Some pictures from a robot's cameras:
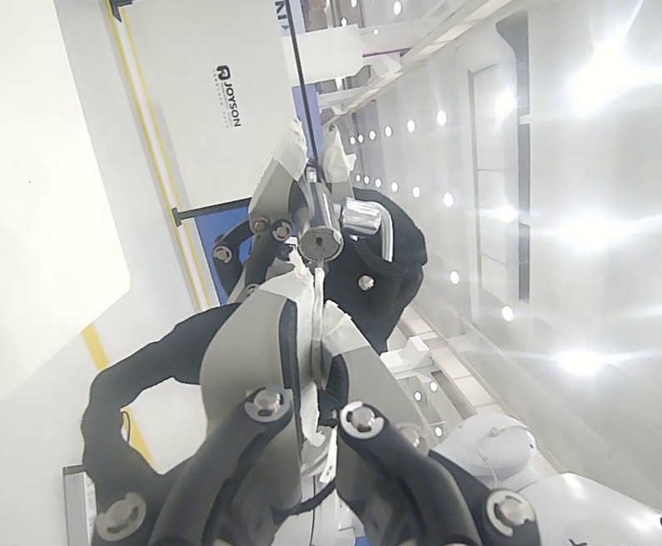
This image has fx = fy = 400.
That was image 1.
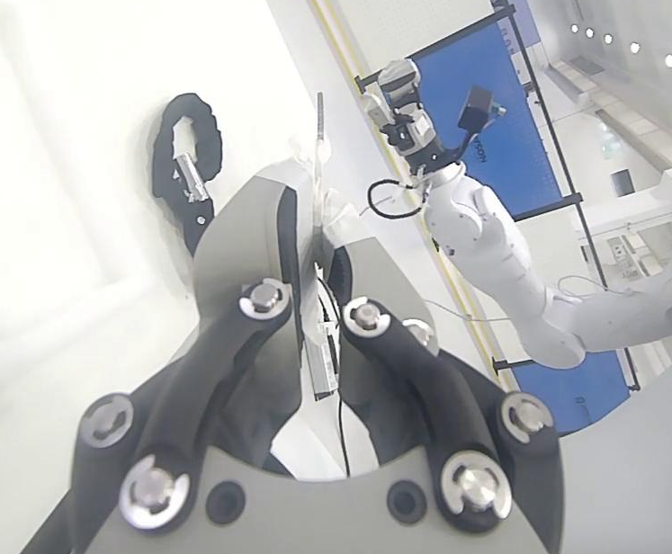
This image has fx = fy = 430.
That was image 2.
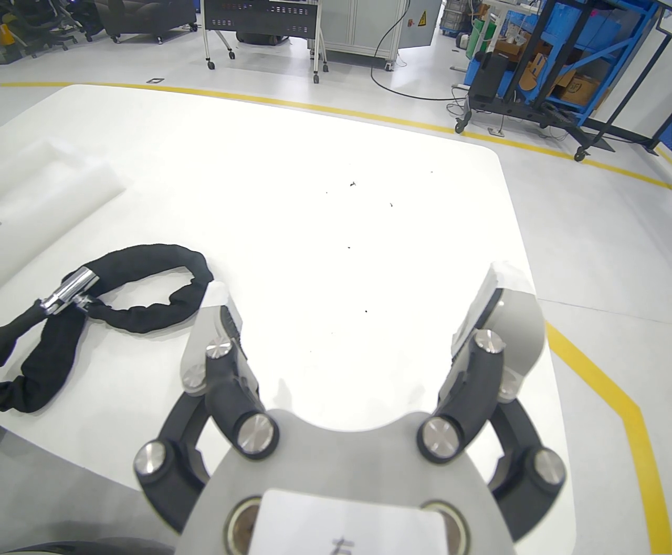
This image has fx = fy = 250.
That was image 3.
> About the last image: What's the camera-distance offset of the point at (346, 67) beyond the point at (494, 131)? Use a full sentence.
How much farther the point at (346, 67) is than the point at (494, 131) from the camera: 0.64m.
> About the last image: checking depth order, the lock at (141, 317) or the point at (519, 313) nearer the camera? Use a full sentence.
For the lock at (141, 317) versus the point at (519, 313), closer to the camera is the point at (519, 313).
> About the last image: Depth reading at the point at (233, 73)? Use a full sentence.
Looking through the camera, the point at (233, 73) is about 2.31m away.
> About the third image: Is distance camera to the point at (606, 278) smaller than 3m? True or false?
true
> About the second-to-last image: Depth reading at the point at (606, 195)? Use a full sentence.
The depth of the point at (606, 195) is 5.78m.
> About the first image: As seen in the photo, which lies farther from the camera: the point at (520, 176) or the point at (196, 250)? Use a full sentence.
Comparing the point at (196, 250) and the point at (520, 176), the more distant object is the point at (520, 176).
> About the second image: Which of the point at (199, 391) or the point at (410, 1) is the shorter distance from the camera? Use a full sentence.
Of the point at (410, 1) and the point at (199, 391), the one nearer the lens is the point at (199, 391).
